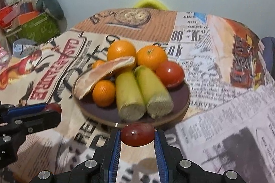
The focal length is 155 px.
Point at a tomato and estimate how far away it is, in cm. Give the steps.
Location: (170, 74)
Edge pixels: (162, 62), (179, 84)
Size in pixels = sqrt((179 - 162)^2 + (84 - 62)^2) = 28 px
Actual size: about 4.7 cm
Depth = focal length * actual size / size in pixels = 155 * 4.7 / 28 = 26.0 cm
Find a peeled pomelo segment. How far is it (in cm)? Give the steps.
Location: (100, 72)
Edge pixels: (72, 92), (129, 56)
Size in pixels = sqrt((129 - 72)^2 + (92 - 56)^2) = 67 px
Actual size: about 10.8 cm
Depth = focal length * actual size / size in pixels = 155 * 10.8 / 67 = 25.0 cm
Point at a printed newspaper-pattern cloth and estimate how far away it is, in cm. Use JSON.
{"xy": [240, 106], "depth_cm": 21.4}
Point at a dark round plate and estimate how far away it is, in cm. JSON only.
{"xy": [180, 104], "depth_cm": 22.0}
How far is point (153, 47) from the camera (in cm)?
28.5
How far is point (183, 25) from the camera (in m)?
0.432
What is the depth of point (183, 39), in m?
0.390
